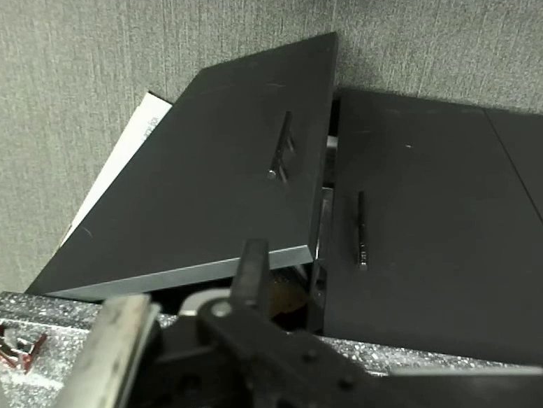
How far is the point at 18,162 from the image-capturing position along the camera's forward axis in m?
1.46

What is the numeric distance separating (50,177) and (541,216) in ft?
4.11

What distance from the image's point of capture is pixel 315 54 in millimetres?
963

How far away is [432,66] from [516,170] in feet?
1.29

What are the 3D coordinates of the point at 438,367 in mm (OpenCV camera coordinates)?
(162, 158, 483)

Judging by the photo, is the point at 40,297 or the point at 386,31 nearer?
the point at 40,297

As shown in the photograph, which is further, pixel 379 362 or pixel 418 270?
pixel 418 270

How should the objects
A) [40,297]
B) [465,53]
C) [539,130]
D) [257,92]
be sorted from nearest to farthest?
1. [40,297]
2. [257,92]
3. [539,130]
4. [465,53]

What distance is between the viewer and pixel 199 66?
1.24 meters

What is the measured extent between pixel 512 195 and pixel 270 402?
783 mm

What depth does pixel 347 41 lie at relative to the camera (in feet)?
3.80

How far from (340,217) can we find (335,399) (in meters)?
0.61

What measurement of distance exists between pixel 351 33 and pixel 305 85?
394 millimetres

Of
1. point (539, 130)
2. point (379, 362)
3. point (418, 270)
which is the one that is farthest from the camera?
point (539, 130)

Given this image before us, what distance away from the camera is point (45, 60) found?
4.228 ft

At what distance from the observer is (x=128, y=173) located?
2.405 ft

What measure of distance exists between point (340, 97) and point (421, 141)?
24.9 cm

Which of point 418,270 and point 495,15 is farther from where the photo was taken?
point 495,15

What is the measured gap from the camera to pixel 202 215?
1.841ft

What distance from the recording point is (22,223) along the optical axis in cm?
157.7

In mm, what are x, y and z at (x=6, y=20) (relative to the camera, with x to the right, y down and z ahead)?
(-607, -423, 1251)

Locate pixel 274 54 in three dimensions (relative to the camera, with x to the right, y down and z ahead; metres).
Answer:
(0.007, -0.301, 1.042)

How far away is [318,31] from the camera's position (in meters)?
1.15
